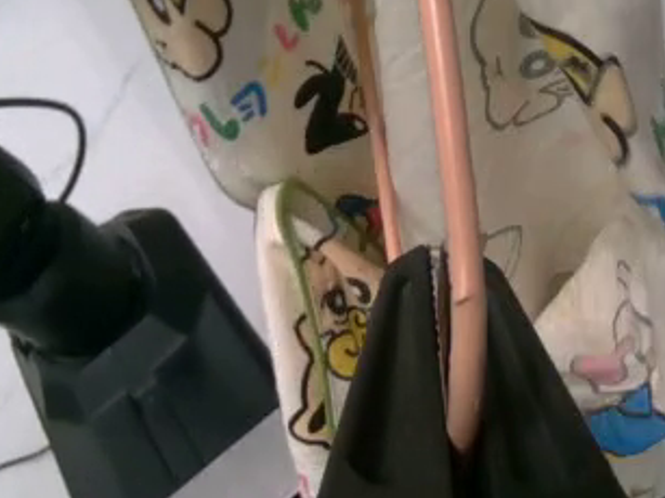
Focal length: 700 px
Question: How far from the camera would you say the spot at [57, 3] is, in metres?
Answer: 2.232 m.

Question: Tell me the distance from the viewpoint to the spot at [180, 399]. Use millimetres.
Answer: 436 mm.

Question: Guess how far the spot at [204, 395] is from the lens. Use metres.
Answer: 0.432 m.

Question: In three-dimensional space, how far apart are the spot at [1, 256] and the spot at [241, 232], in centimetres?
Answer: 112.3 cm.

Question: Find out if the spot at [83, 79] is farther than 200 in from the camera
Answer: No.

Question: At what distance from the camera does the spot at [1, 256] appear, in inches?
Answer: 15.3 in.

